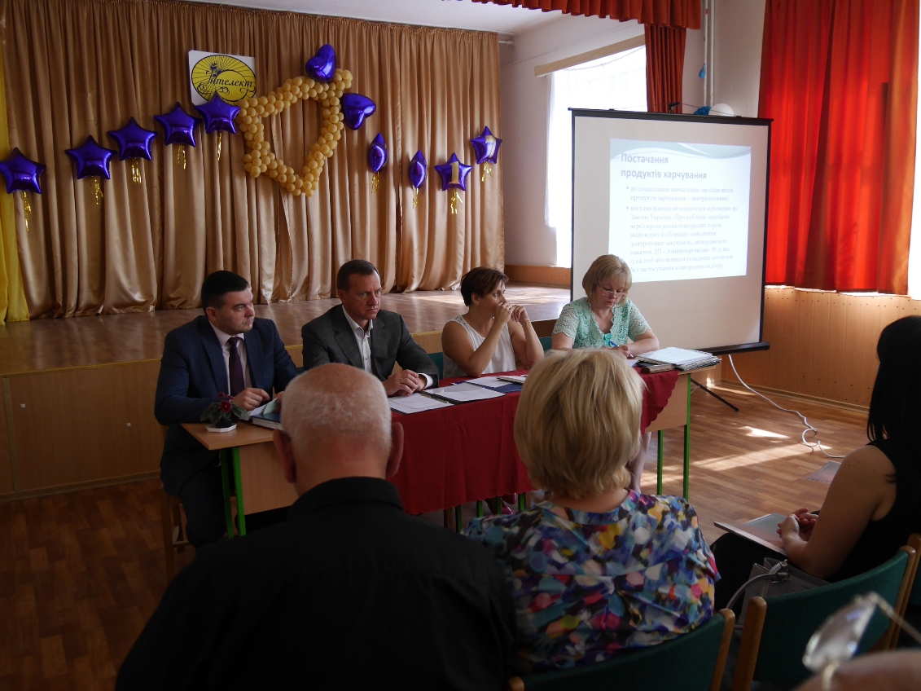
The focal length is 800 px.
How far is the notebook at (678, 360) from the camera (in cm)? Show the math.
Edge pixels: (642, 354), (717, 363)
Actual size ≈ 37.0 cm
Size in pixels = √((717 - 642)² + (363 - 354)²) = 76 px
Depth = focal length · actual size / size in pixels = 800 · 37.0 / 76 = 389.5 cm
